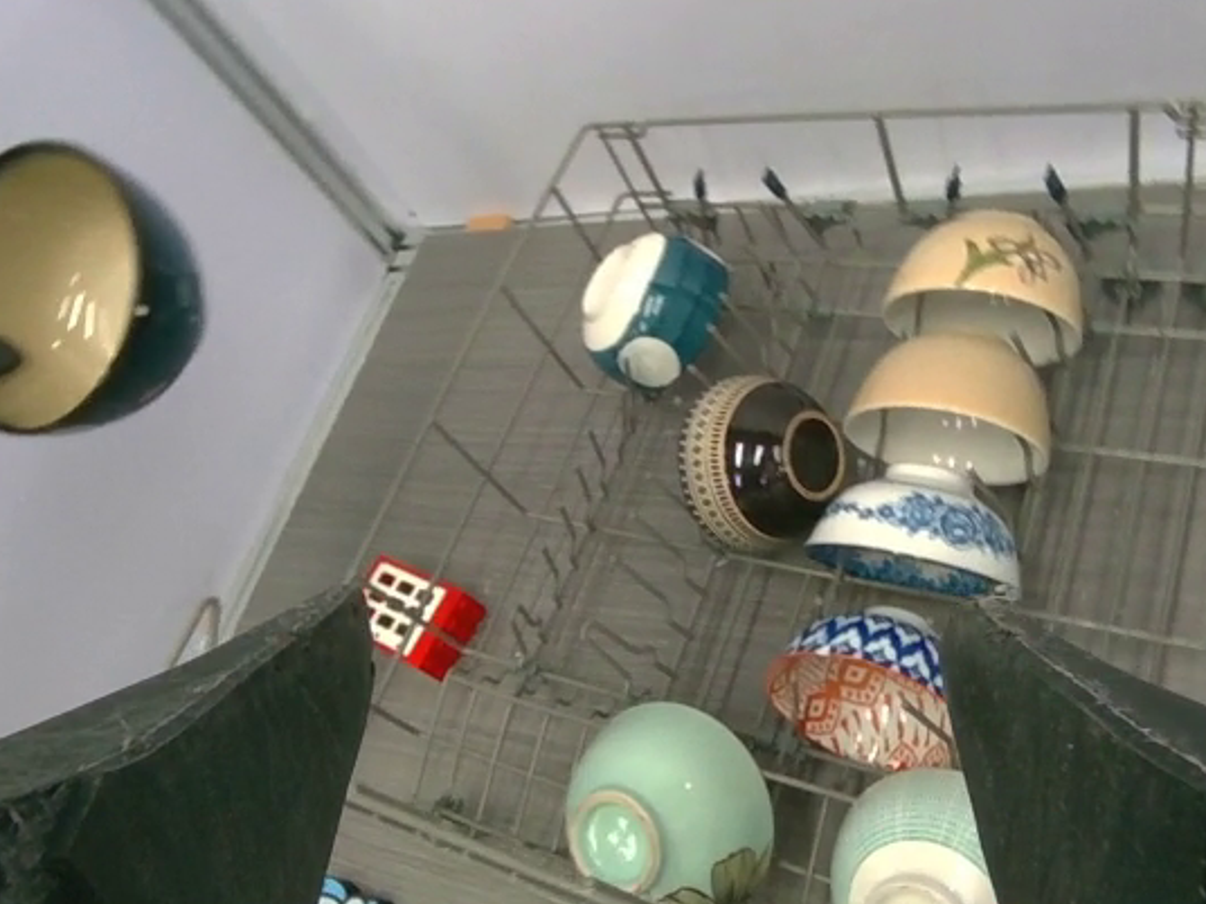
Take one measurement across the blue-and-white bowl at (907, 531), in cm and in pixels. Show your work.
True span ≈ 9.6 cm
Edges: (826, 513), (1013, 542)
Apparent span = sqrt((1013 - 826)^2 + (542 - 513)^2) = 189 px
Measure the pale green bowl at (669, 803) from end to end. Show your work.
True span ≈ 11.0 cm
Edges: (577, 762), (770, 853)
Apparent span = sqrt((770 - 577)^2 + (853 - 762)^2) = 213 px
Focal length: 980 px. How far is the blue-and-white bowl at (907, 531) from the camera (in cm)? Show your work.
Depth = focal length * true span / apparent span = 980 * 9.6 / 189 = 49.8 cm
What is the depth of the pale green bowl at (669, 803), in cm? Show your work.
Depth = focal length * true span / apparent span = 980 * 11.0 / 213 = 50.6 cm
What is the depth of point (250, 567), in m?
0.89
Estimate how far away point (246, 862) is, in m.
0.11
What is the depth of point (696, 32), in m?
0.72
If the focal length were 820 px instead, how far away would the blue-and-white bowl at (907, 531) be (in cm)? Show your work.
Depth = focal length * true span / apparent span = 820 * 9.6 / 189 = 41.7 cm
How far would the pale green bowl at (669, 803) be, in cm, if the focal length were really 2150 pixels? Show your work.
Depth = focal length * true span / apparent span = 2150 * 11.0 / 213 = 111.0 cm
